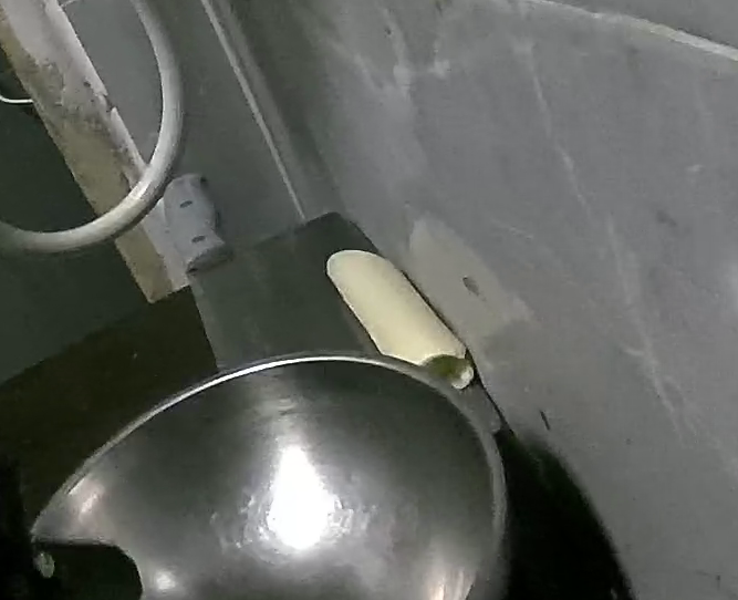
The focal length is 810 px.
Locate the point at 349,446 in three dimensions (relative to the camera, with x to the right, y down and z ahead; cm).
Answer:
(-0.5, 3.6, 19.8)

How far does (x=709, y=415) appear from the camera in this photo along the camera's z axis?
0.112 meters

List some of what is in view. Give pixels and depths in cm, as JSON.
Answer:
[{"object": "shiny steel bowl", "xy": [298, 541], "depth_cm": 19.5}]

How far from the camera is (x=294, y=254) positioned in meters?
0.370

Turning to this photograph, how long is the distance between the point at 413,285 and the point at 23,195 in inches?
31.35

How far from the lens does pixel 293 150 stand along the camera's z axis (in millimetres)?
476

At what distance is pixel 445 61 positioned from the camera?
158 mm

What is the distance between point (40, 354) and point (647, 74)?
3.506 ft

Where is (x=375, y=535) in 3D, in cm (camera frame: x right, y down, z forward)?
(0.2, 5.5, 18.6)

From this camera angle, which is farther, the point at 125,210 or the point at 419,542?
the point at 125,210

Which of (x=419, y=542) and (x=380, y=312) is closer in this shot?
(x=419, y=542)

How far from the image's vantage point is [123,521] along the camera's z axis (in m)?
0.196

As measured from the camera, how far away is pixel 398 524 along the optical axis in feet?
0.601

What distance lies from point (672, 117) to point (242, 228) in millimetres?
572

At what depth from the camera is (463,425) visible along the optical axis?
0.179 m

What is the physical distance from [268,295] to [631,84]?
0.264 meters

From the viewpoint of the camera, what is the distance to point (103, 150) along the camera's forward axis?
2.010 ft

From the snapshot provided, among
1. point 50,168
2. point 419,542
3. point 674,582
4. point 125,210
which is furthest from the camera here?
point 50,168
